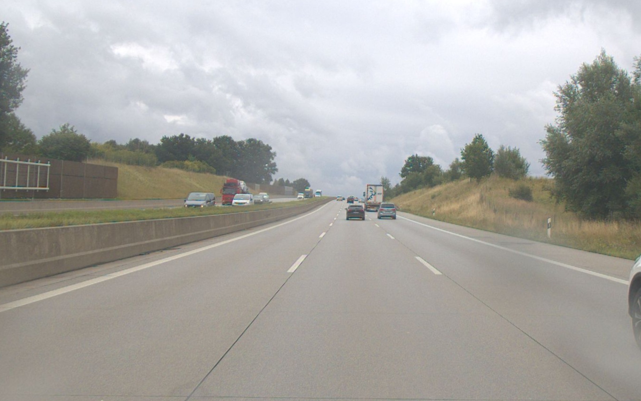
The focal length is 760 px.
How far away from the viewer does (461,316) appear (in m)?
10.6

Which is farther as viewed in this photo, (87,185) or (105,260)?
(87,185)

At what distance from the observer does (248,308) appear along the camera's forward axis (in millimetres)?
11378

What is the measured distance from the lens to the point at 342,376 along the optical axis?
6963 mm

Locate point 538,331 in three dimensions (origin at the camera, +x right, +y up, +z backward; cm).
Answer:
(273, -157, -939)

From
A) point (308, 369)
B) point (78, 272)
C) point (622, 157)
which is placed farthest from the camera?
point (622, 157)

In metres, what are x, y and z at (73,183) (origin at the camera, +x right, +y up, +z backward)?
(-23.24, 1.56, -73.62)

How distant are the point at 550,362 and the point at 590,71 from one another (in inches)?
2127

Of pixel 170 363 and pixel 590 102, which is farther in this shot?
pixel 590 102

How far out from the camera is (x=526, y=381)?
6715mm

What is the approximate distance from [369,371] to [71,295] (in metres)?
7.34

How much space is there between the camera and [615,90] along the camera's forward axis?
5570 centimetres

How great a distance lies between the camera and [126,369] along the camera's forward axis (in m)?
7.25

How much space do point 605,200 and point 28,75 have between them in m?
47.4

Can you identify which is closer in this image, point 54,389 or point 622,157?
point 54,389

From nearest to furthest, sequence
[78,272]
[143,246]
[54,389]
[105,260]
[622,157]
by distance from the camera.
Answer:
[54,389], [78,272], [105,260], [143,246], [622,157]

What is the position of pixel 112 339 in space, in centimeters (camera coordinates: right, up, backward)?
(-232, -149, -870)

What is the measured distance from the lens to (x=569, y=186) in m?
56.8

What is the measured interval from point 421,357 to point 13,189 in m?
57.9

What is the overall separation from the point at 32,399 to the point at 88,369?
117 cm

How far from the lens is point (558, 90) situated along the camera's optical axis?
59663mm

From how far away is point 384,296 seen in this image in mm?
13165

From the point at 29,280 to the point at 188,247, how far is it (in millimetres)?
11473
